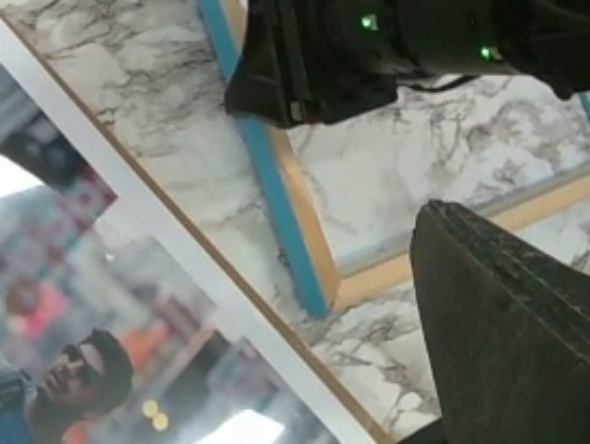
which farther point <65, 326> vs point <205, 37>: point <205, 37>
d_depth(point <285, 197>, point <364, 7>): 0.129 meters
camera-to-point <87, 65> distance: 0.457 meters
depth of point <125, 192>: 0.453 meters
